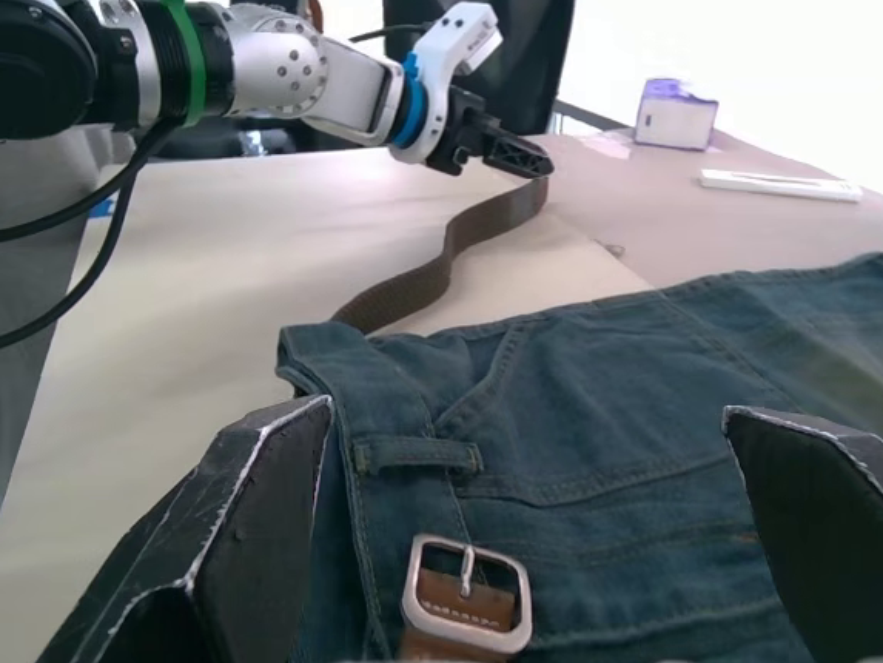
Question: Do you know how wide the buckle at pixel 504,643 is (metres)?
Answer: It measures about 0.040 m.

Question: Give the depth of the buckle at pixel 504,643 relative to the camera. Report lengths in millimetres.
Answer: Somewhere near 178 mm.

